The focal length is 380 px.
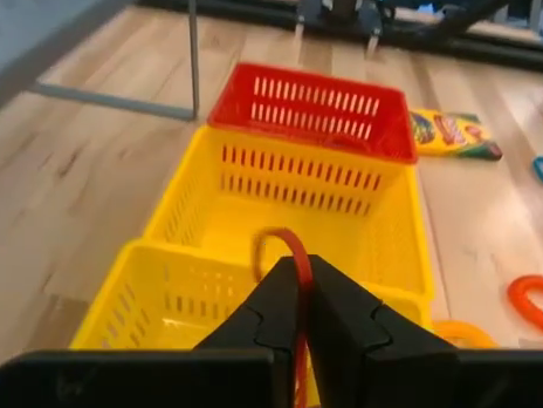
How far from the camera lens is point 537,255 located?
0.297 metres

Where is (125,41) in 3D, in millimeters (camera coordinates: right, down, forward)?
(-186, -207, 481)

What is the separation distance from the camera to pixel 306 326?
91mm

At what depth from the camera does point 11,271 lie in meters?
0.236

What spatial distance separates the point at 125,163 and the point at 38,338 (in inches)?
6.11

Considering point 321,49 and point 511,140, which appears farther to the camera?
point 321,49

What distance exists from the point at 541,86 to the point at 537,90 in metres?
0.022

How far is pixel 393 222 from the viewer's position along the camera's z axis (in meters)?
0.255

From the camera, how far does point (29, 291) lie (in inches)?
8.98

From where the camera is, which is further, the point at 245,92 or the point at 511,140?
the point at 511,140

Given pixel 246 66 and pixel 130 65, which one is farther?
pixel 130 65

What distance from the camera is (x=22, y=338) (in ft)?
0.682

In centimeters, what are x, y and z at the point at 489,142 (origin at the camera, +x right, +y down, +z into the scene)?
(22.1, -6.2, 38.4)

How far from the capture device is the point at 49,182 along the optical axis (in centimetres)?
29.3

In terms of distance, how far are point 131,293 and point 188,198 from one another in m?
0.076

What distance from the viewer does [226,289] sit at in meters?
0.199

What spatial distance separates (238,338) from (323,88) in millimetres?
321
